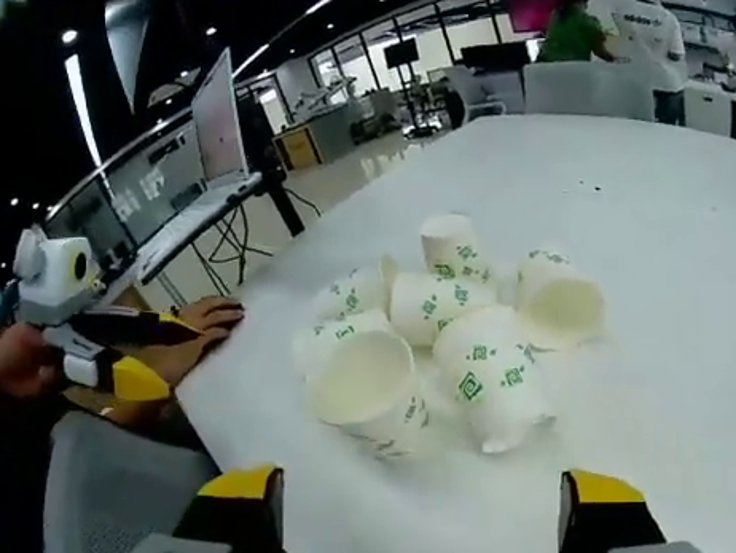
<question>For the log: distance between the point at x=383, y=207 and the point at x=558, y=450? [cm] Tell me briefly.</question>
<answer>roughly 52.6 cm</answer>
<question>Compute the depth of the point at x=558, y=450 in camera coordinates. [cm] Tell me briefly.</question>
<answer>Depth: 17.9 cm.</answer>
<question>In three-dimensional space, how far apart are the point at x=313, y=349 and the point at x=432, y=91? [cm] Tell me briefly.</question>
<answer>Looks like 443.7 cm.</answer>
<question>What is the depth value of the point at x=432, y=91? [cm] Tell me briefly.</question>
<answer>384.4 cm or so.</answer>
